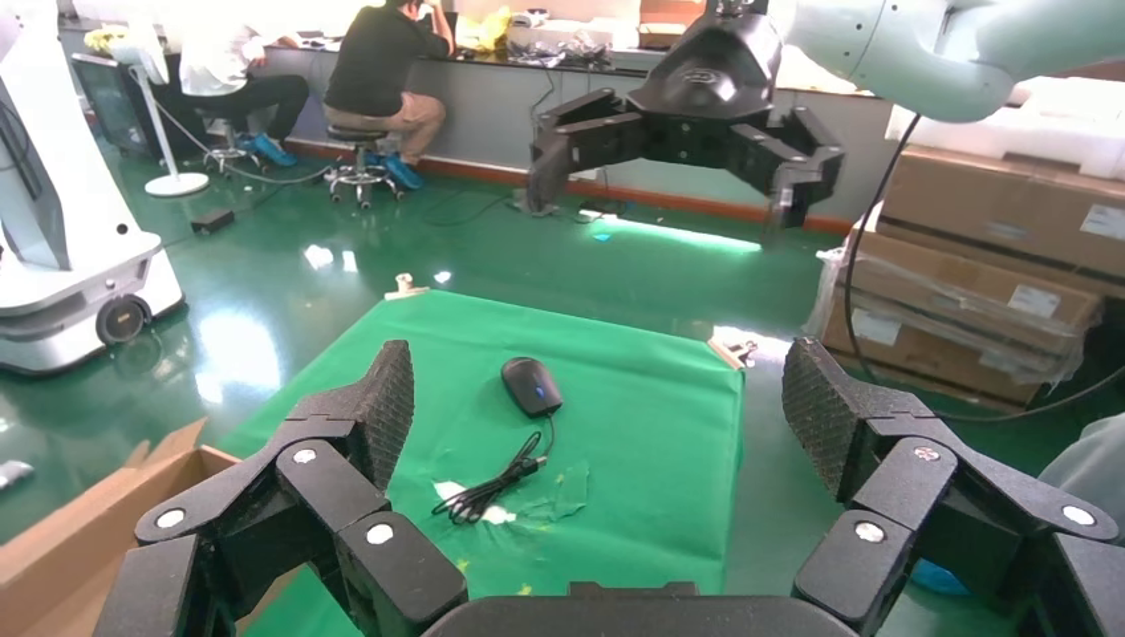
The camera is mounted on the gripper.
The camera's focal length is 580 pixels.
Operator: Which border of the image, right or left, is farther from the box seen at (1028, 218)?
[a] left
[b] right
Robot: a
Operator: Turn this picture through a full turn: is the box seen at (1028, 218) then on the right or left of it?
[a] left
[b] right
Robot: b
